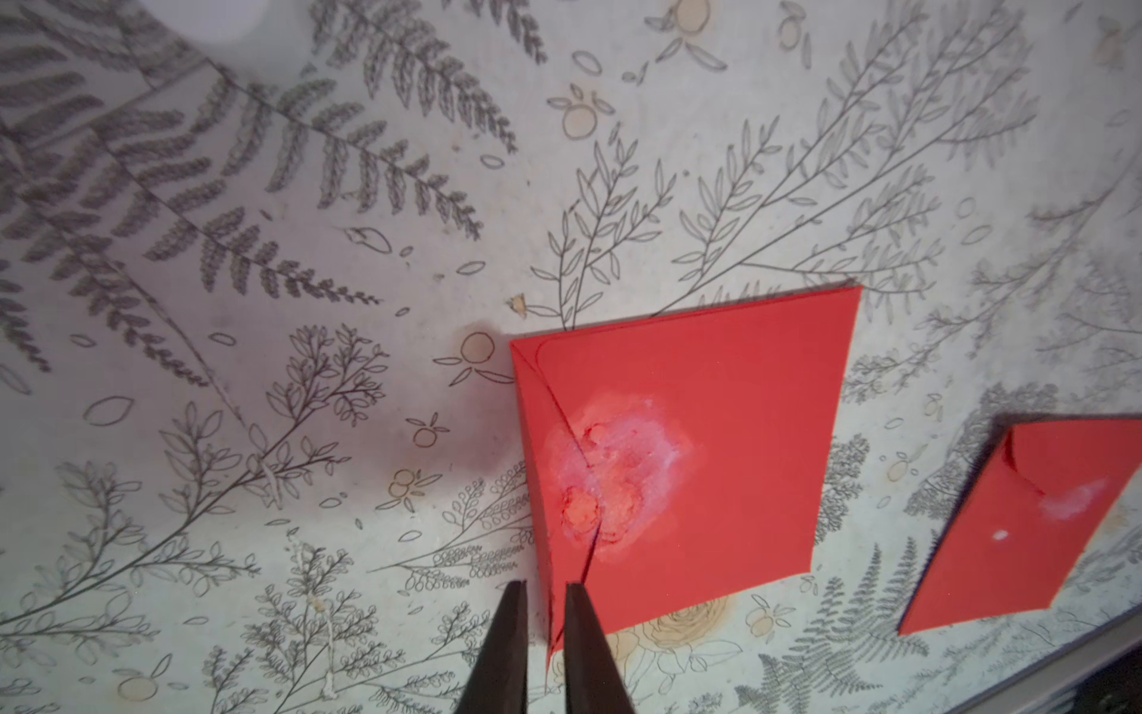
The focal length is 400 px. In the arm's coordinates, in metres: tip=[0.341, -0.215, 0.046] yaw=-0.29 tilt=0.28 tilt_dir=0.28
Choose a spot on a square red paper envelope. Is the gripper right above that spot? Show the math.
Square red paper envelope: pixel (680, 412)
Spot straight below the gripper: (535, 520)
Error right in the image ~ 0.045 m
Error up in the image ~ 0.028 m
Image right, in the arm's axes = (cos(yaw), sin(yaw)) = (cos(-0.29), sin(-0.29)) = (0.958, -0.286)
Image up, in the arm's axes = (-sin(yaw), cos(yaw)) = (0.286, 0.958)
Move = error right * image right + error up * image up = 0.045 * (0.958, -0.286) + 0.028 * (0.286, 0.958) = (0.051, 0.014) m
Goal = tip + move = (0.341, -0.215) + (0.051, 0.014) = (0.392, -0.201) m
Length of the move = sqrt(0.051**2 + 0.014**2) = 0.053 m
Lined up (within 0.02 m)? 0.053 >= 0.02, so no
